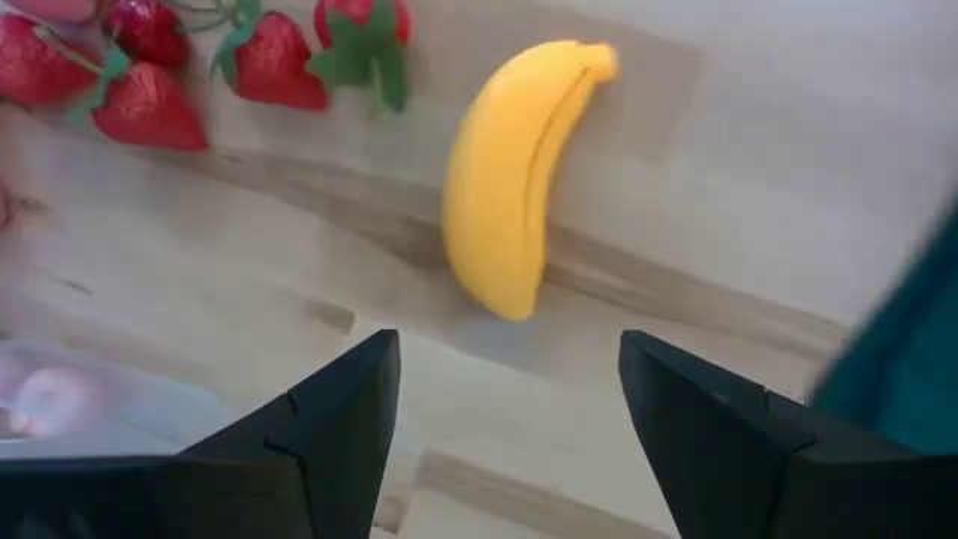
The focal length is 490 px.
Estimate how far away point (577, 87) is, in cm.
15.4
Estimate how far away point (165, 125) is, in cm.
17.6
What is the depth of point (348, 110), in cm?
18.7
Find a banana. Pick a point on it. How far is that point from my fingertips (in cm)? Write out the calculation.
Where the fingertips would meet: at (524, 350), depth ≈ 10.9 cm
Banana: at (527, 110), depth ≈ 15.1 cm
Ahead = object depth − fingertip depth = 15.1 − 10.9 = 4.2 cm
Right of the fingertips ≈ 0.5 cm
Down from the fingertips ≈ -6.7 cm
Total distance = √(ahead² + right² + down²) = √(4.2² + 0.5² + (-6.7)²) = 7.9 cm
